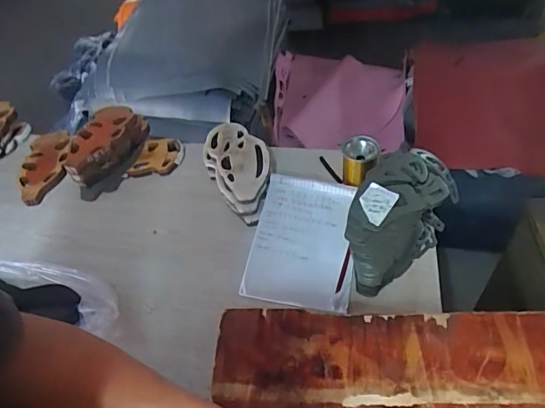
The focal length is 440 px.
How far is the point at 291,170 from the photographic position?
40.07 inches

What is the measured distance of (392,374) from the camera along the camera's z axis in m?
0.540

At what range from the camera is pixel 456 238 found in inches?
59.29

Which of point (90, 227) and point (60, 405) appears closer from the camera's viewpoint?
point (60, 405)

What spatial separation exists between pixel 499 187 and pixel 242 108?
91.5 cm

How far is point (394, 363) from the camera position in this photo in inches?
21.60

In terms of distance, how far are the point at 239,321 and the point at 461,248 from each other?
114.1 centimetres

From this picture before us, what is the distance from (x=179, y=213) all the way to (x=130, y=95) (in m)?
0.878

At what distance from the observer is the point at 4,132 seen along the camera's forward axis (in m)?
1.083

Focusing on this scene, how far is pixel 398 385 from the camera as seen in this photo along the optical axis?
0.531m

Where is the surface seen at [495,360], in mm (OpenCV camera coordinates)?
(272, 192, 539)

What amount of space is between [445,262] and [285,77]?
1.100 meters

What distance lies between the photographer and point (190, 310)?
0.786 metres

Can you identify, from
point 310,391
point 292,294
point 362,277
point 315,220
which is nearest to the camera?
point 310,391

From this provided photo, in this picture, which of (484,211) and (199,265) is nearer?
(199,265)

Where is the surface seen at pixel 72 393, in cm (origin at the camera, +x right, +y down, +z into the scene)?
(-16.3, 15.4, 36.3)

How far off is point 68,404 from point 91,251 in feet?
1.903

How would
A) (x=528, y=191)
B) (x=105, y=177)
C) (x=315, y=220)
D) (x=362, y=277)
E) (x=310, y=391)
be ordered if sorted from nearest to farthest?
(x=310, y=391)
(x=362, y=277)
(x=315, y=220)
(x=105, y=177)
(x=528, y=191)

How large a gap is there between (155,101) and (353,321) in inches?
49.64

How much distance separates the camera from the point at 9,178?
1.046m

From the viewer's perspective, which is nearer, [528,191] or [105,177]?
[105,177]

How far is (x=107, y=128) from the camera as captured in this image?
1013 millimetres

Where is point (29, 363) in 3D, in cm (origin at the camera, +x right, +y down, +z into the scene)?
(-19.9, 13.0, 36.4)
